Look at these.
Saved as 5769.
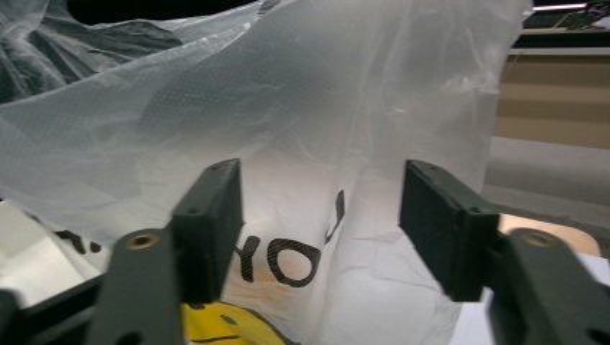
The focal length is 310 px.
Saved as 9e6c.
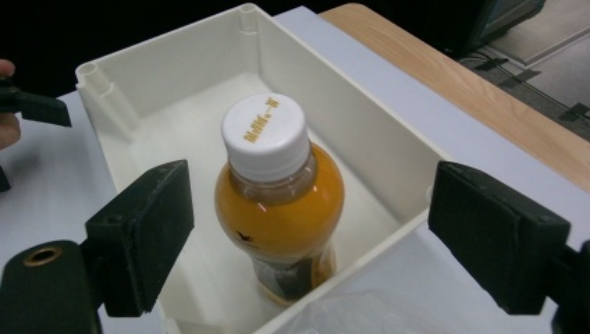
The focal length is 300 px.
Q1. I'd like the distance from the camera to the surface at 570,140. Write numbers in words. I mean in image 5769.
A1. one hundred twenty-four centimetres

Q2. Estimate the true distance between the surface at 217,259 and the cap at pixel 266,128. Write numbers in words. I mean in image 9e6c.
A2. eighteen centimetres

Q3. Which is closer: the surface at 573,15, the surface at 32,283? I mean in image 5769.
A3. the surface at 32,283

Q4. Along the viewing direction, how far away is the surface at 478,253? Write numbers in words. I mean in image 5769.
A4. seven centimetres

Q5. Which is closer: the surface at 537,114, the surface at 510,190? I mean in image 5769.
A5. the surface at 537,114

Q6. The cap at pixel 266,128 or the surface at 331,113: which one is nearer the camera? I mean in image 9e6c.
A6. the cap at pixel 266,128

